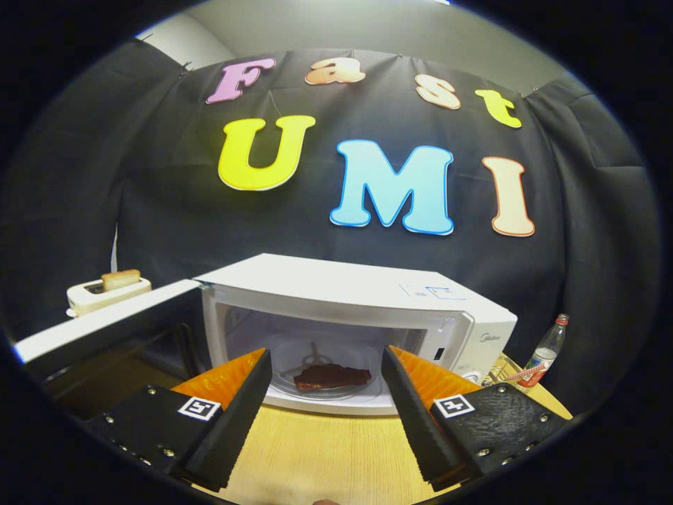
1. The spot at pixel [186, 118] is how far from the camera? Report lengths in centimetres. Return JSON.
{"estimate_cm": 60.1}
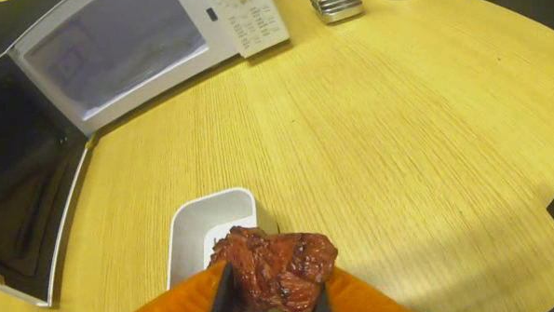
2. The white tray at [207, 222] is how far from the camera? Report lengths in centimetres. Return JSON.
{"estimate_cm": 24.0}
